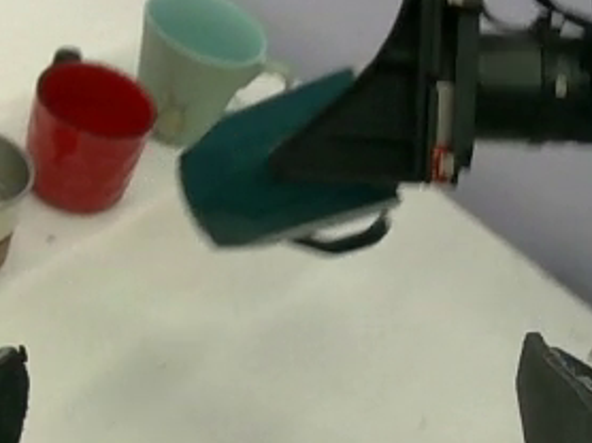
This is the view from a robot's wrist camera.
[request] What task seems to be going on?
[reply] Moving or sorting mugs
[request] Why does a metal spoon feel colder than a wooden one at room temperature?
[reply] Metal conducts heat away from your hand faster than wood does.
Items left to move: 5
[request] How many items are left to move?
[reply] There are 5 items left to move.
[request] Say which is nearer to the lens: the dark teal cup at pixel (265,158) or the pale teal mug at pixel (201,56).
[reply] the dark teal cup
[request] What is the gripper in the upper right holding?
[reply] A dark teal mug
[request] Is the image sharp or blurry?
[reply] Somewhat blurry
